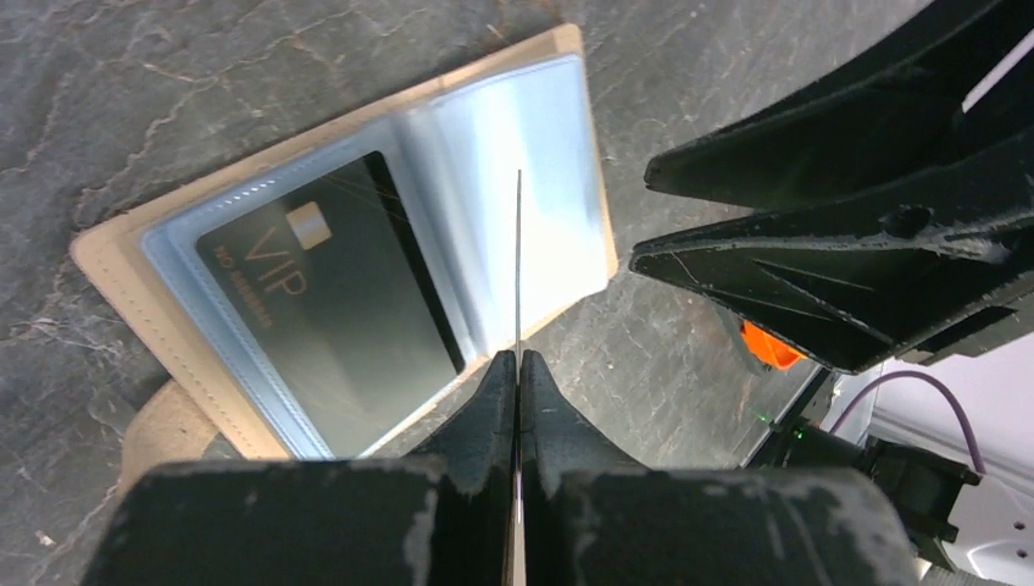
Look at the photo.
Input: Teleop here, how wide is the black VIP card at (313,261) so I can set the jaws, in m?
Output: 0.052 meters
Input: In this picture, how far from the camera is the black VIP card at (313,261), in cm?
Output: 14.5 centimeters
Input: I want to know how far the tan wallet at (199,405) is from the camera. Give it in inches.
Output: 5.4 inches
